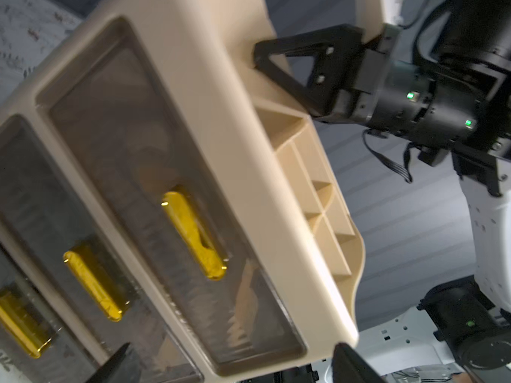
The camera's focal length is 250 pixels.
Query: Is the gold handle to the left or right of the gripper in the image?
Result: left
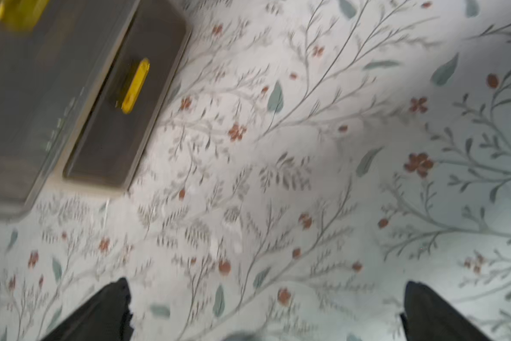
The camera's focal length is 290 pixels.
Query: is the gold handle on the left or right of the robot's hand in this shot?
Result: left
